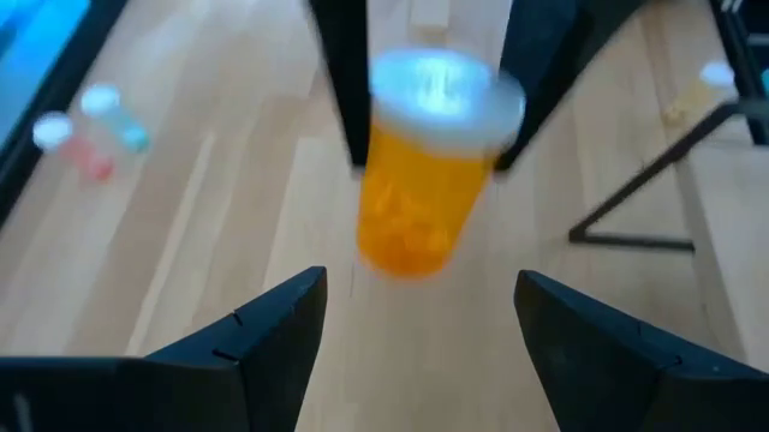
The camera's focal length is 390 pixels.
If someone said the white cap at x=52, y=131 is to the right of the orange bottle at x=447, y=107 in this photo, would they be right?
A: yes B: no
B
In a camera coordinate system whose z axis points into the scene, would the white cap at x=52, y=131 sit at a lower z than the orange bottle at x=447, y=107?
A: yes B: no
B
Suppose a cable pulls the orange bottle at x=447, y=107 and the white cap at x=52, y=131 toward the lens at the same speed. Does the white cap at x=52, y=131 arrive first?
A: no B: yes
A
